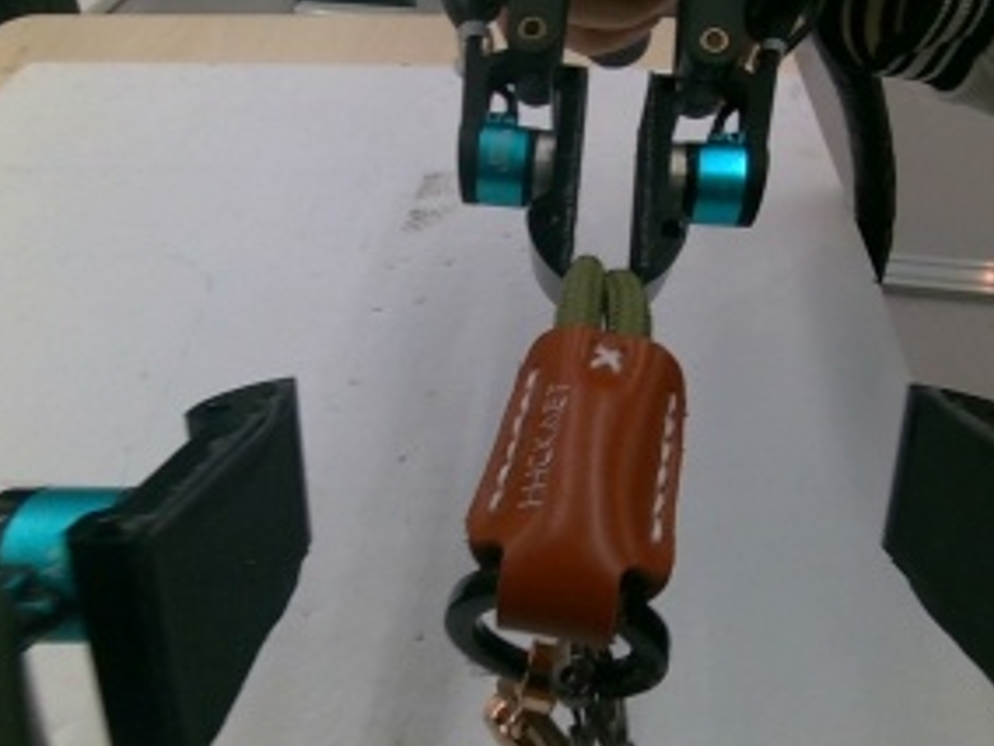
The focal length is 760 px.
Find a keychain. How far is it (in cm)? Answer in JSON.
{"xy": [568, 523], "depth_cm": 8.2}
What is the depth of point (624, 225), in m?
0.377
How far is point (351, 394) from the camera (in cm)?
30.4
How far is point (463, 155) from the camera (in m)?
0.143
